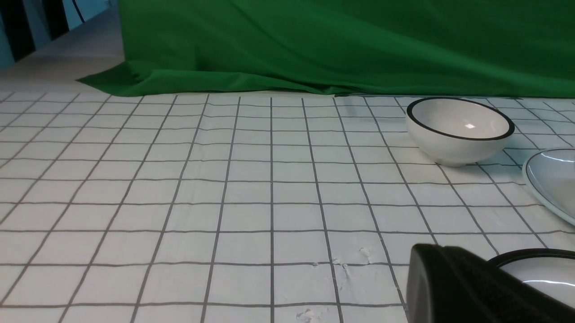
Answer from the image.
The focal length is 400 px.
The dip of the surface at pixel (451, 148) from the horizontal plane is 65°.
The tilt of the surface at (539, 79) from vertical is 28°.
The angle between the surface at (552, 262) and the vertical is 33°.
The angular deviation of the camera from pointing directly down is 59°.
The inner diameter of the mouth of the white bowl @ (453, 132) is 10.4 cm.
